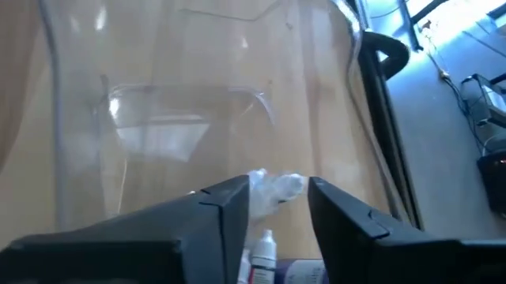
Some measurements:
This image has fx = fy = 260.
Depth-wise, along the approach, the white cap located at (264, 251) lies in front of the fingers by 1.5 inches.
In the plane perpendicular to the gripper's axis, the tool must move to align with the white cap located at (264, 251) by 0.2 inches left and 2.8 inches down.
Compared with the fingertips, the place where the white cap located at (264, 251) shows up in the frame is lower.
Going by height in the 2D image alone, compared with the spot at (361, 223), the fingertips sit higher.
